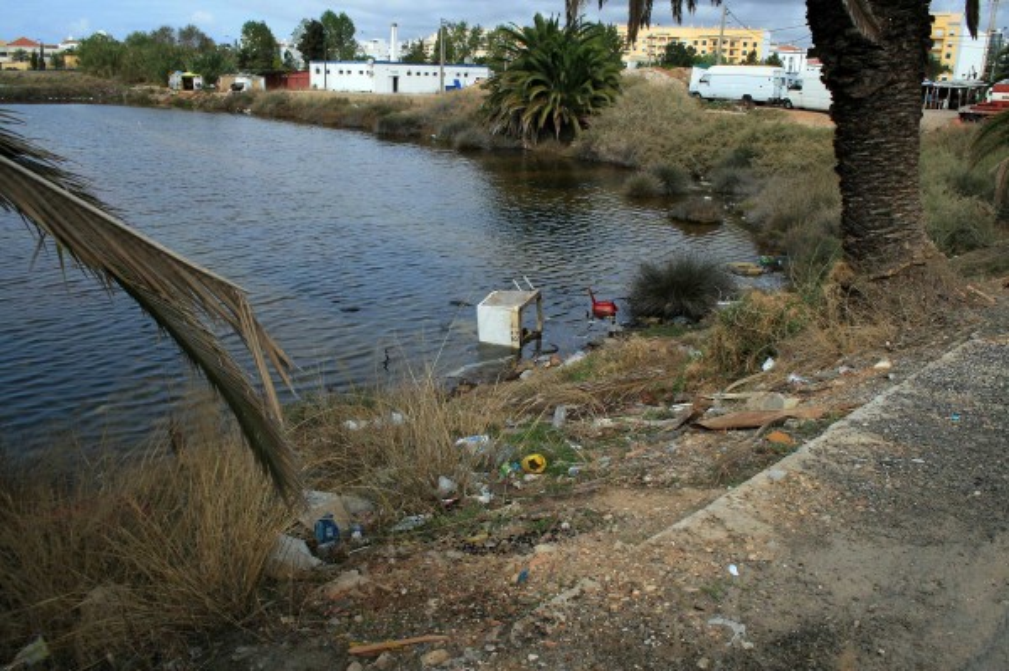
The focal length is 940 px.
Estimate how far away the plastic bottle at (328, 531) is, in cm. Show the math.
Edge pixels: (327, 514), (327, 544)
Actual span ~ 17.2 cm
Apparent span = 544 - 514 = 30 px
Distance from the camera = focal length * actual span / apparent span = 940 * 17.2 / 30 = 538.9 cm
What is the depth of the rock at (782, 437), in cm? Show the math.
Edge pixels: (765, 436), (795, 441)
Actual span ~ 20.5 cm
Apparent span = sqrt((795 - 765)**2 + (441 - 436)**2) = 30 px
Distance from the camera = focal length * actual span / apparent span = 940 * 20.5 / 30 = 642.3 cm
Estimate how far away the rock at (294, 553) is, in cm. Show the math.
Edge pixels: (267, 562), (322, 562)
Actual span ~ 28.1 cm
Apparent span = 322 - 267 = 55 px
Distance from the camera = focal length * actual span / apparent span = 940 * 28.1 / 55 = 480.3 cm
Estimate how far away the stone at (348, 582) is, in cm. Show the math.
Edge pixels: (327, 597), (361, 573)
Actual span ~ 20.8 cm
Apparent span = sqrt((361 - 327)**2 + (597 - 573)**2) = 42 px
Distance from the camera = focal length * actual span / apparent span = 940 * 20.8 / 42 = 465.5 cm
